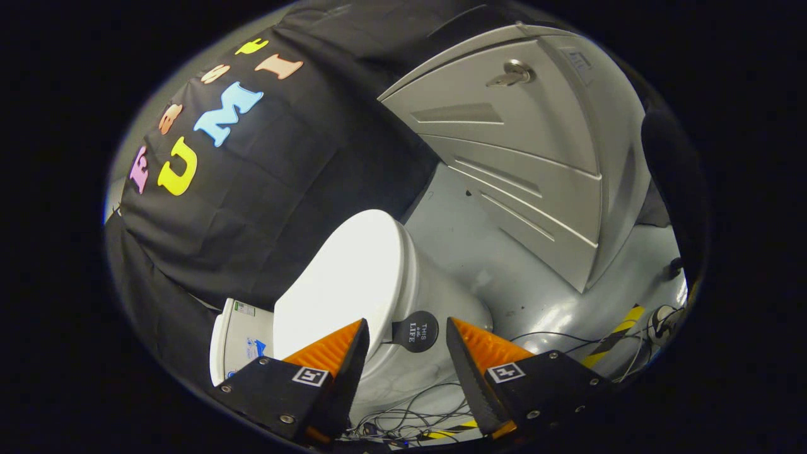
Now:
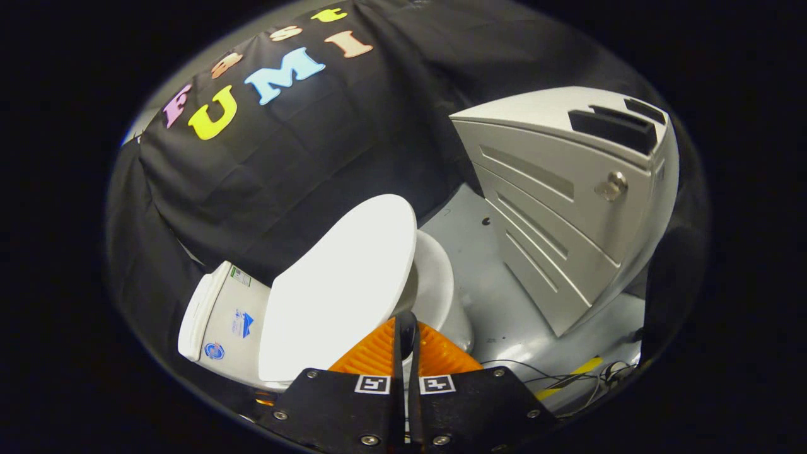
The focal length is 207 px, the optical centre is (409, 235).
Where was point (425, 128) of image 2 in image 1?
[379, 124]
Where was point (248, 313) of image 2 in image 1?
[259, 340]
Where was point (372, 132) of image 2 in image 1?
[329, 141]
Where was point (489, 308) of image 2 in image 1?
[498, 279]
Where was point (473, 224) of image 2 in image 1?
[457, 198]
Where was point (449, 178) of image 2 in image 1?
[422, 162]
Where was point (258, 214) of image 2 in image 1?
[251, 249]
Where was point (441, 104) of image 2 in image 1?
hidden
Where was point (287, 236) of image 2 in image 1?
[285, 262]
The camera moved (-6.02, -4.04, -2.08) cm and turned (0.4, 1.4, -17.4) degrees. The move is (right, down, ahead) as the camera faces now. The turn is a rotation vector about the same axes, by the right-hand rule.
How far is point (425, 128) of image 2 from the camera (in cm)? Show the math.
In image 1: (379, 124)
Lens distortion: too large to triangulate
Estimated depth ≈ 100.0 cm
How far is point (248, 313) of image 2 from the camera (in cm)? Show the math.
In image 1: (259, 340)
Lens distortion: too large to triangulate
Estimated depth ≈ 34.0 cm
